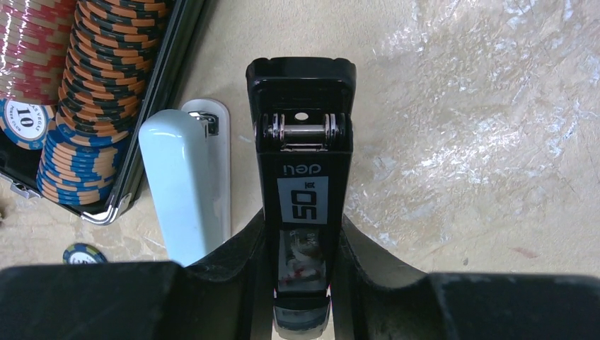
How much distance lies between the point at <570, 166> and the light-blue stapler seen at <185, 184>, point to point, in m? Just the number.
0.214

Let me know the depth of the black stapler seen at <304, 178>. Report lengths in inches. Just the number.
3.4

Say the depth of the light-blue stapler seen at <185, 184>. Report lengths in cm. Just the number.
15.5

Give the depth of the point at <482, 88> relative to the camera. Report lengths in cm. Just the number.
16.7

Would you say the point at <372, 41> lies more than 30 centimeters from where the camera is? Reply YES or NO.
NO

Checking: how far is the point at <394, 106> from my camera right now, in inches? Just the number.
6.9

